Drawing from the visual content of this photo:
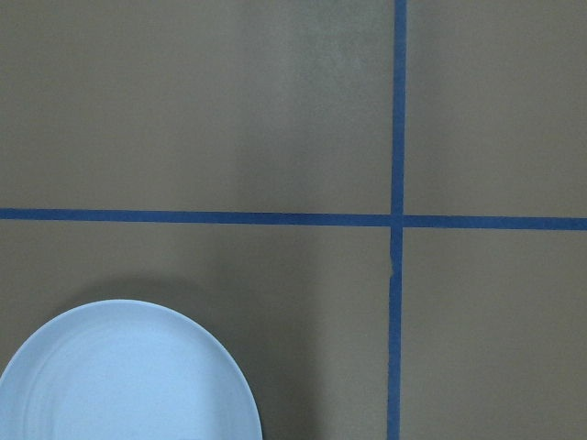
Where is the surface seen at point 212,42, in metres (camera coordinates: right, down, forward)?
(-0.070, -0.151, 0.363)

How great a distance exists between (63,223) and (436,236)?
315 millimetres

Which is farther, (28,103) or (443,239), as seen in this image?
(28,103)

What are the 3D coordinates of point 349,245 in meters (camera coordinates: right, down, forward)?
(0.045, 0.022, 0.348)

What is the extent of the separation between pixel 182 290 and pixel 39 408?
0.15 metres

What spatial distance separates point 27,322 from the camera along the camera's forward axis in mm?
370

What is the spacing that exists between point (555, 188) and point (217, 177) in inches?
10.77

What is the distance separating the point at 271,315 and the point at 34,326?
0.686 ft

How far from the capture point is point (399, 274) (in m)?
0.34

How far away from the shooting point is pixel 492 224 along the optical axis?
0.34 meters

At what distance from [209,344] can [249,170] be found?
5.69 inches

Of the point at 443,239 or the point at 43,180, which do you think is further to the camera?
the point at 43,180

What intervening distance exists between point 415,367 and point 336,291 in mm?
87

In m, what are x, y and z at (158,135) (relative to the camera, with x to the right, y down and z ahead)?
(-0.117, -0.072, 0.364)

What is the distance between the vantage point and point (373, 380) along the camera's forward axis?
342mm

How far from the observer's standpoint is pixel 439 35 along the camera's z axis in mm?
348

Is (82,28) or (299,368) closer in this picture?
(299,368)

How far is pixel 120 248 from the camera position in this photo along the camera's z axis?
36.3 cm

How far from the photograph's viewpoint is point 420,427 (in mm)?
338

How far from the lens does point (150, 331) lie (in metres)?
0.35

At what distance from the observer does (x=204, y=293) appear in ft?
1.17
